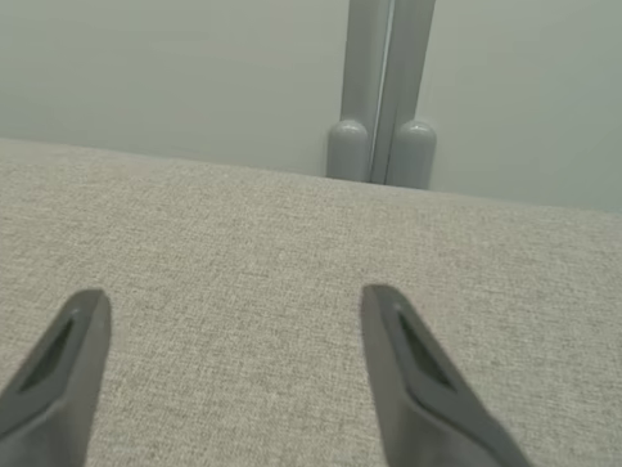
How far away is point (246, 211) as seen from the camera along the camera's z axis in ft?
0.910

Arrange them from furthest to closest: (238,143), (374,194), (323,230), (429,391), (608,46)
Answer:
(238,143), (608,46), (374,194), (323,230), (429,391)

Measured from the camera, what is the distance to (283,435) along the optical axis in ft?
0.584

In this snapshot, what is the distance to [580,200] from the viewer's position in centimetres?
62.9

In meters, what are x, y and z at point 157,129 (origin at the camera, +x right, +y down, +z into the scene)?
(-0.157, -0.108, 0.636)

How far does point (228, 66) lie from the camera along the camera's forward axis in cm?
58.6

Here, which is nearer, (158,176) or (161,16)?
(158,176)

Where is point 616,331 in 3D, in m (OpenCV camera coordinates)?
(0.101, 0.033, 0.227)

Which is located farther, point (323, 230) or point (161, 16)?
point (161, 16)

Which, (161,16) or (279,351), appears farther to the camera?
(161,16)

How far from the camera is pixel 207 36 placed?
0.572 metres

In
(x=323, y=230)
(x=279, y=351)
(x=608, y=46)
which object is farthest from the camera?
(x=608, y=46)

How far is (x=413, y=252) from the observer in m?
0.257

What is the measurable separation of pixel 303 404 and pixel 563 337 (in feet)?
0.302

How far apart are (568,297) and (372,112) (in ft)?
1.267

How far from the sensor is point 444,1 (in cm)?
54.1

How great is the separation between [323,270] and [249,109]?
0.396 meters

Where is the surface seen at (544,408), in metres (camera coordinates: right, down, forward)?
(0.067, 0.051, 0.196)

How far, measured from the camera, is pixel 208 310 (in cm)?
21.8

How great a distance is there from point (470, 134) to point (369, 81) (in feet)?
0.345

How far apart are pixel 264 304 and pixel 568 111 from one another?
447 mm

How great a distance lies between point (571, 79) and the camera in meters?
0.564

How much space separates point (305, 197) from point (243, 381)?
4.65 inches
